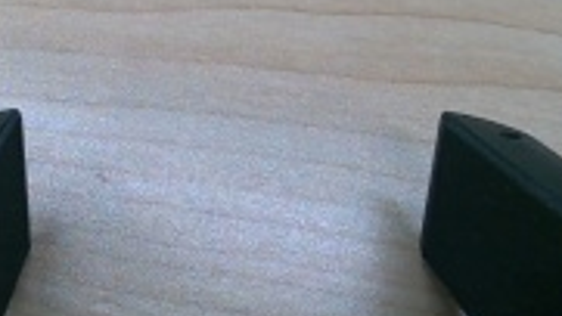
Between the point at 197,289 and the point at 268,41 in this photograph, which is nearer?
the point at 197,289

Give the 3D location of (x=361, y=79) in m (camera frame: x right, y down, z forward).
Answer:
(0.014, -0.014, 0.126)

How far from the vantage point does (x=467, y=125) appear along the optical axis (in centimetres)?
9.2

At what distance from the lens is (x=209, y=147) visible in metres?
0.115

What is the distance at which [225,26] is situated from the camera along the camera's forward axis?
0.127m

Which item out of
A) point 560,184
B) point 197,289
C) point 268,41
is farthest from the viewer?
point 268,41

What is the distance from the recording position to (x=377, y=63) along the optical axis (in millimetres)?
128

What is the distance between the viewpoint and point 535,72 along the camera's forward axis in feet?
0.434

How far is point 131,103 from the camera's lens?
0.117 metres

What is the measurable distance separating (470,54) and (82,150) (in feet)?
0.242

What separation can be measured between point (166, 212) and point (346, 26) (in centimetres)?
5.1

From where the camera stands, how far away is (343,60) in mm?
127

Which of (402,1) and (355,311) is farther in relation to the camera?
(402,1)

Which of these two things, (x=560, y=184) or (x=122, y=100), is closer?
(x=560, y=184)

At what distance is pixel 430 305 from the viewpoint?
10.9 cm

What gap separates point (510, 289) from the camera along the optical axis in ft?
0.265

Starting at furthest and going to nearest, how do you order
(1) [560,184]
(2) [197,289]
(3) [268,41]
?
(3) [268,41] > (2) [197,289] > (1) [560,184]

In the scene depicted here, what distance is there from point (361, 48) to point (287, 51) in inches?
0.55

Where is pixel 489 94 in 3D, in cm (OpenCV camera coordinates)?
(3.7, -1.2, 12.9)

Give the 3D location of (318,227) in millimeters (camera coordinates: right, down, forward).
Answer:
(6, 11, 112)

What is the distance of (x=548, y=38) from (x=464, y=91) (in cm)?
2.2

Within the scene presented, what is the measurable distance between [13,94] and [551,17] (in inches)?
4.06
